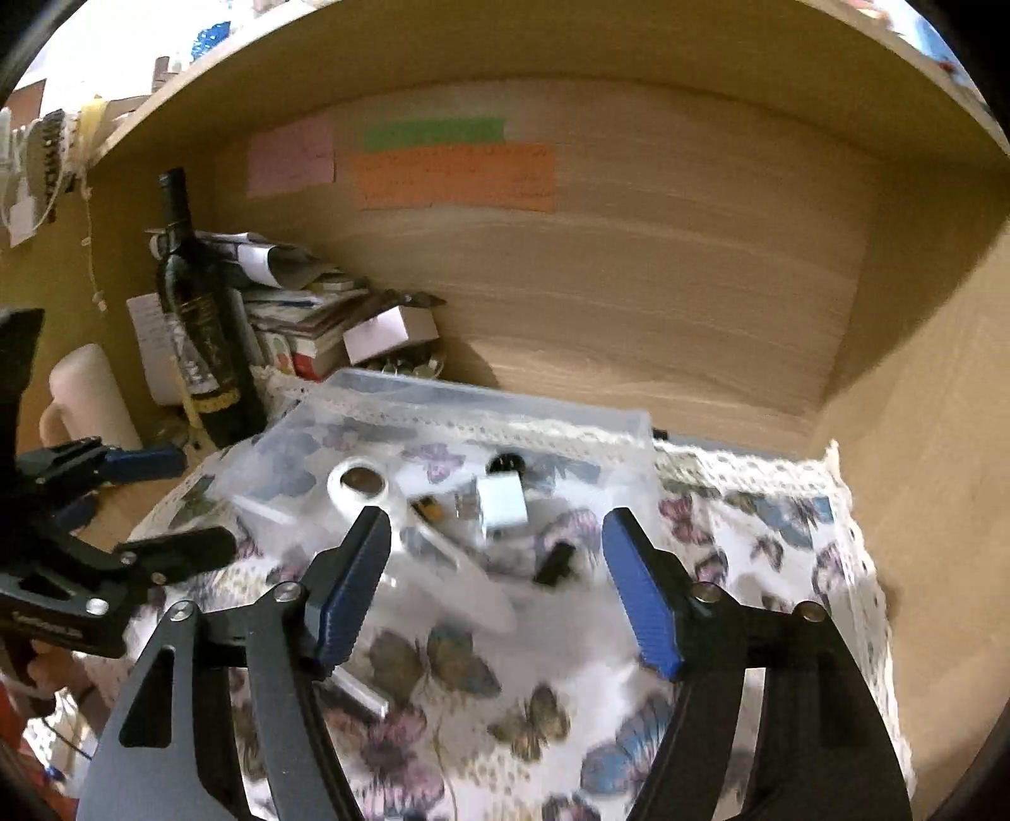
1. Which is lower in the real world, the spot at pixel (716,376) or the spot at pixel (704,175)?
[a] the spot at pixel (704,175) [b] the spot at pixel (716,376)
b
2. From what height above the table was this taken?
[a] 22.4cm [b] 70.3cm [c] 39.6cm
a
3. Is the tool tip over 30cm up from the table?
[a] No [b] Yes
a
